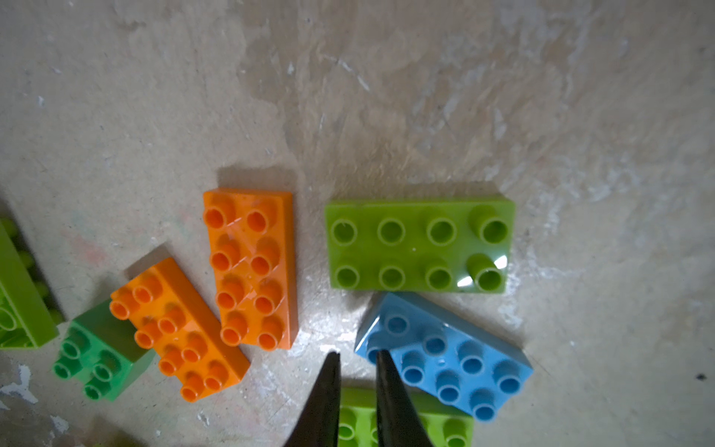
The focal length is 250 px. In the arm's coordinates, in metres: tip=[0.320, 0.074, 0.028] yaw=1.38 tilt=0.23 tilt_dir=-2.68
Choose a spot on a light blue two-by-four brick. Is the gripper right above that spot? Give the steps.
Light blue two-by-four brick: pixel (445, 360)
Spot straight below the gripper: (360, 347)
Offset right in the picture ≈ 0.034 m
Offset up in the picture ≈ -0.002 m
Picture right, in the arm's axes = (cos(yaw), sin(yaw)) = (cos(1.38), sin(1.38)) = (0.190, 0.982)
Picture up, in the arm's axes = (-sin(yaw), cos(yaw)) = (-0.982, 0.190)
Move = offset right × picture right + offset up × picture up = 0.034 × (0.190, 0.982) + (-0.002) × (-0.982, 0.190) = (0.008, 0.033) m
Goal = tip + move = (0.320, 0.074) + (0.008, 0.033) = (0.328, 0.107) m
Distance to move = √(0.008² + 0.033²) = 0.034 m
Lined up (within 0.02 m)? 0.034 ≥ 0.02, so no
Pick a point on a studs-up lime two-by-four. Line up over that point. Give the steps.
Studs-up lime two-by-four: pixel (420, 245)
Spot straight below the gripper: (360, 347)
Offset right in the picture ≈ 0.021 m
Offset up in the picture ≈ 0.044 m
Picture right, in the arm's axes = (cos(yaw), sin(yaw)) = (cos(1.38), sin(1.38)) = (0.190, 0.982)
Picture up, in the arm's axes = (-sin(yaw), cos(yaw)) = (-0.982, 0.190)
Move = offset right × picture right + offset up × picture up = 0.021 × (0.190, 0.982) + 0.044 × (-0.982, 0.190) = (-0.039, 0.029) m
Goal = tip + move = (0.320, 0.074) + (-0.039, 0.029) = (0.281, 0.103) m
Distance to move = √((-0.039)² + 0.029²) = 0.049 m
Lined up before moving (within 0.02 m)? 0.049 ≥ 0.02, so no
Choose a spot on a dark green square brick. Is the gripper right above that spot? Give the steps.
Dark green square brick: pixel (100, 355)
Spot straight below the gripper: (360, 347)
Offset right in the picture ≈ -0.119 m
Offset up in the picture ≈ -0.013 m
Picture right, in the arm's axes = (cos(yaw), sin(yaw)) = (cos(1.38), sin(1.38)) = (0.190, 0.982)
Picture up, in the arm's axes = (-sin(yaw), cos(yaw)) = (-0.982, 0.190)
Move = offset right × picture right + offset up × picture up = -0.119 × (0.190, 0.982) + (-0.013) × (-0.982, 0.190) = (-0.010, -0.119) m
Goal = tip + move = (0.320, 0.074) + (-0.010, -0.119) = (0.310, -0.045) m
Distance to move = √((-0.010)² + (-0.119)²) = 0.119 m
Lined up (within 0.02 m)? 0.119 ≥ 0.02, so no
